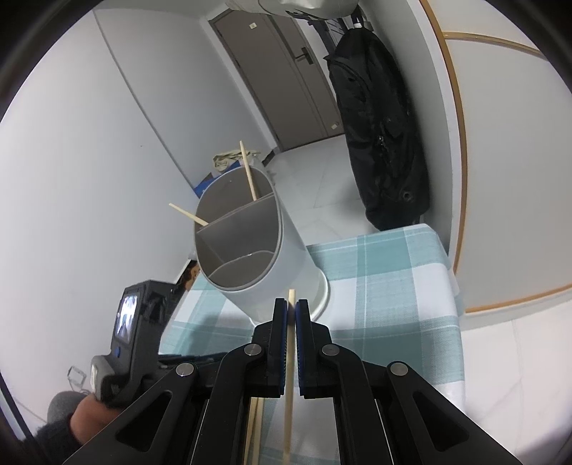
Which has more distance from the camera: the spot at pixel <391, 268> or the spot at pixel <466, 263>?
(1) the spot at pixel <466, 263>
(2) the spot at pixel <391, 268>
(1) the spot at pixel <466, 263>
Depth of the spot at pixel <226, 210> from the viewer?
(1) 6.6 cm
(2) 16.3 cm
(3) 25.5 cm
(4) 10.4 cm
(3) 25.5 cm
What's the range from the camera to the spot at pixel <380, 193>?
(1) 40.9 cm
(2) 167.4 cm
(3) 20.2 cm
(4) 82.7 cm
(1) 40.9 cm
